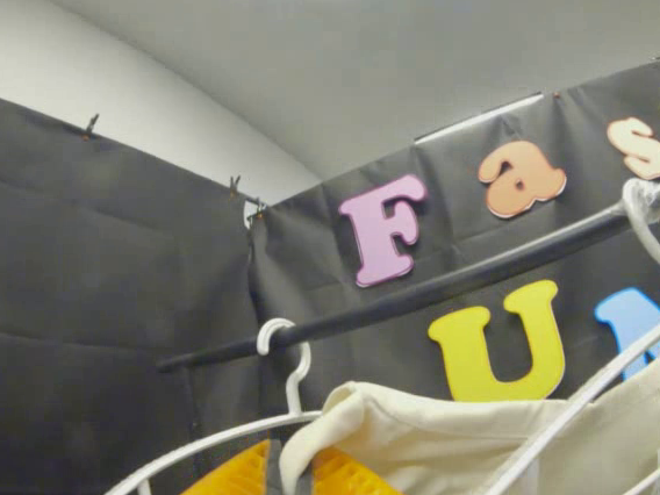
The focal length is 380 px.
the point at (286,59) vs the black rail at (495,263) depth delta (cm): 203.2
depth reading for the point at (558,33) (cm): 184.6
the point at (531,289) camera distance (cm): 79.1
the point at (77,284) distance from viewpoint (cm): 70.5
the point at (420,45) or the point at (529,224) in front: point at (529,224)
